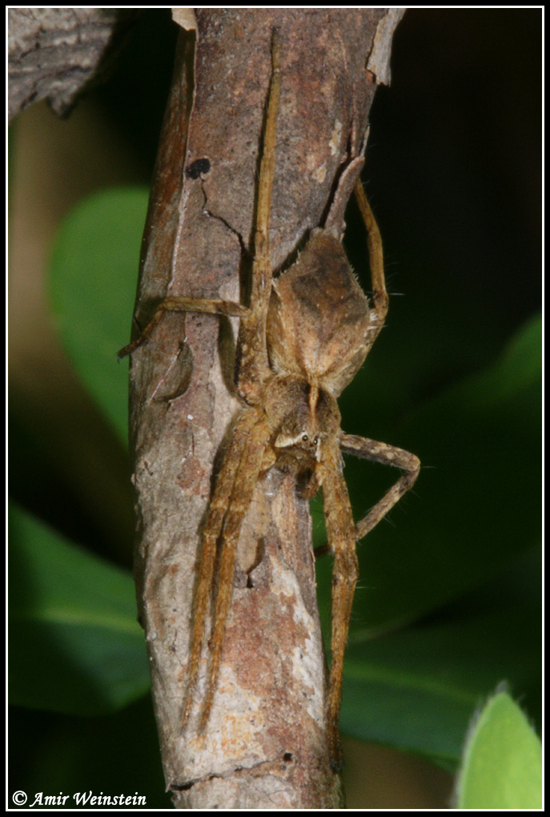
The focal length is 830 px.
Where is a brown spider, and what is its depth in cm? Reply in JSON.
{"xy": [295, 412], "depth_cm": 5.2}
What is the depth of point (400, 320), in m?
0.07
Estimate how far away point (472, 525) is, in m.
0.06
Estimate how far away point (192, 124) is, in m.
0.05
